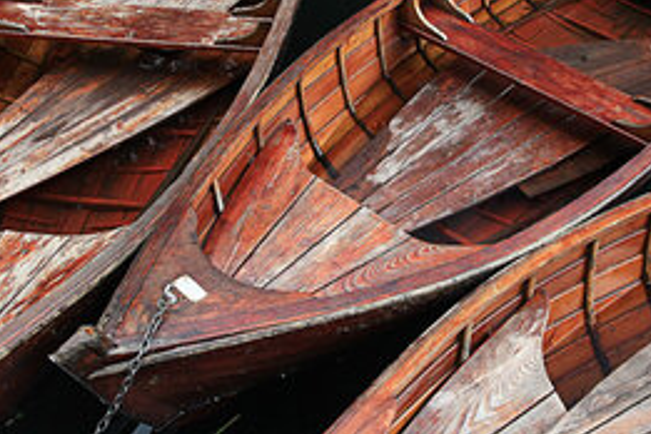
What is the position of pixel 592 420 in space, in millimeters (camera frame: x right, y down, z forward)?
(1473, 1114, 4513)

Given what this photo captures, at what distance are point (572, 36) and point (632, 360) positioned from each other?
4041 millimetres

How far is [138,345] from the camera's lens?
170 inches

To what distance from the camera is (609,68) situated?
7.31 metres

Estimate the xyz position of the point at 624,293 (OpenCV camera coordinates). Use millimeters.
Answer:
(1998, 506, 5386)

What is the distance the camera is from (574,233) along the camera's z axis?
489 centimetres

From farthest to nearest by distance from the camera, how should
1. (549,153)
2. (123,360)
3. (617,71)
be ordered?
(617,71), (549,153), (123,360)

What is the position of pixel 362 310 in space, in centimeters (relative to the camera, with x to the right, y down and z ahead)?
(21, 50, 451)

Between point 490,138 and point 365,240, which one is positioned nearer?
point 365,240

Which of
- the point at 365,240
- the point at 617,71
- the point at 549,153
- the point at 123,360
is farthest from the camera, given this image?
the point at 617,71

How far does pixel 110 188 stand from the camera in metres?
6.22

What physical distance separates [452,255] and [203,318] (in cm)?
149

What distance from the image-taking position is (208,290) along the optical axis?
4508mm

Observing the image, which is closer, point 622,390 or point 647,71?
point 622,390

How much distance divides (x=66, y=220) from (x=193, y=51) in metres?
1.72

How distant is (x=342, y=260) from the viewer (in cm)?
504

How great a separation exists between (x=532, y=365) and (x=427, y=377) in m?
0.64

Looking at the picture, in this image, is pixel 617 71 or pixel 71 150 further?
pixel 617 71

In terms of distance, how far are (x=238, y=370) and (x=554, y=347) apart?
6.44 feet

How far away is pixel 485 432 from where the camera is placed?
4.39 m

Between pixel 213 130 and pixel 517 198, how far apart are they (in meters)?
2.30

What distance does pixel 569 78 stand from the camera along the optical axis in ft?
20.5

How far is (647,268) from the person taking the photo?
5416 millimetres
